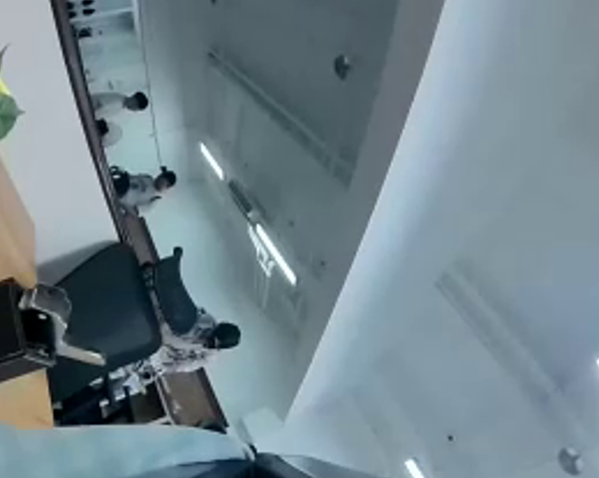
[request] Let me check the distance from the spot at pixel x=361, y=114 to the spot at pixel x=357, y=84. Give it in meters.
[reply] 0.26 metres
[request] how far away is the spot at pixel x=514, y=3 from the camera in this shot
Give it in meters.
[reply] 1.29 metres
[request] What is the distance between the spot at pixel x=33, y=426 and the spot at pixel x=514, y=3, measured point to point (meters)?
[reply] 2.09 metres
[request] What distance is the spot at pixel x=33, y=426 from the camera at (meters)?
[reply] 0.40 metres
